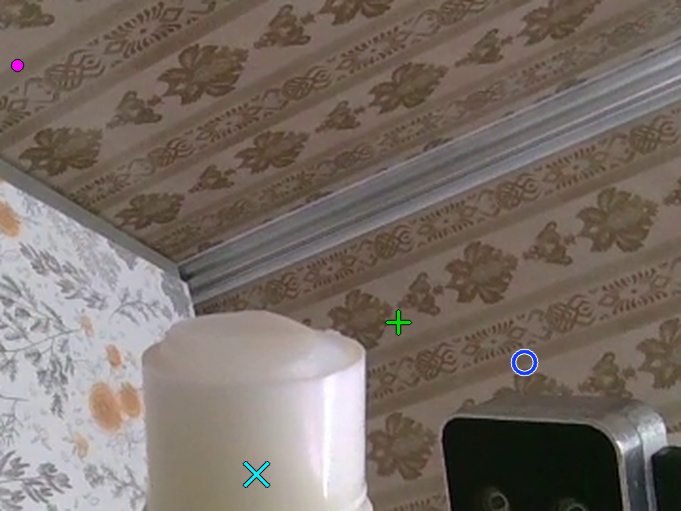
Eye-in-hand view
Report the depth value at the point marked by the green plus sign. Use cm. roughly 79.0 cm
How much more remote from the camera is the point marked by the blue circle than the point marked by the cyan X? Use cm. roughly 67.6 cm
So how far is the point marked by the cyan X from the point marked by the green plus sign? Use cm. roughly 72.9 cm
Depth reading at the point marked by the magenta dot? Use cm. roughly 50.2 cm
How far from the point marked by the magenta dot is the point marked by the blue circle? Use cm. roughly 52.6 cm
